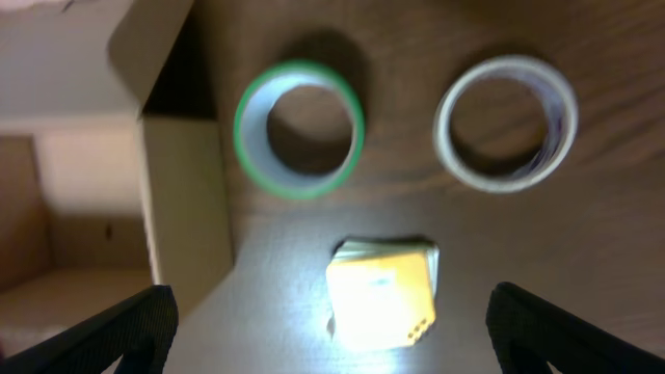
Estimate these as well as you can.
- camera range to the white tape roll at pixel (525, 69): 0.226 m.
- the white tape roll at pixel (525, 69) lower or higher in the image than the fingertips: Higher.
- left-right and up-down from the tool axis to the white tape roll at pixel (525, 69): Right: 0.131 m / up: 0.049 m.
